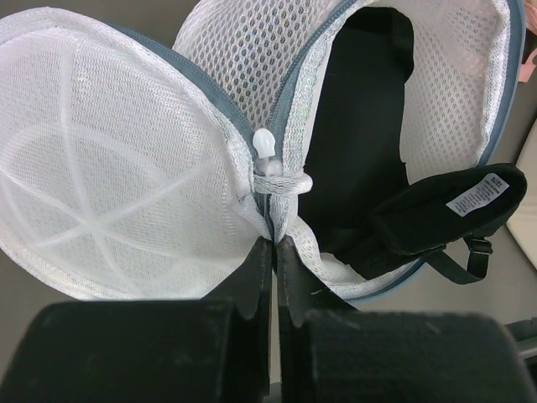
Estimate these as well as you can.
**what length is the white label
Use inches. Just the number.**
1.2

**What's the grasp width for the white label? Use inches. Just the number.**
0.5

